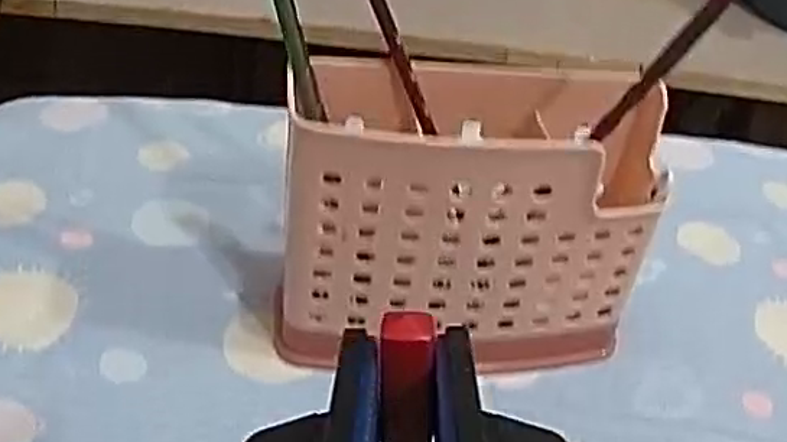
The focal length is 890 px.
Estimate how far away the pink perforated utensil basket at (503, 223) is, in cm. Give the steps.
Actual span ~ 17.9 cm
Edge pixels: (286, 209), (653, 228)
Span in the image = sqrt((653 - 286)**2 + (228 - 209)**2) = 367 px
Distance = focal length * actual span / span in the image = 890 * 17.9 / 367 = 43.4 cm
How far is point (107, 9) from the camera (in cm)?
66.1
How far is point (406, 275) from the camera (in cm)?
41.7
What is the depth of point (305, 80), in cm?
40.3
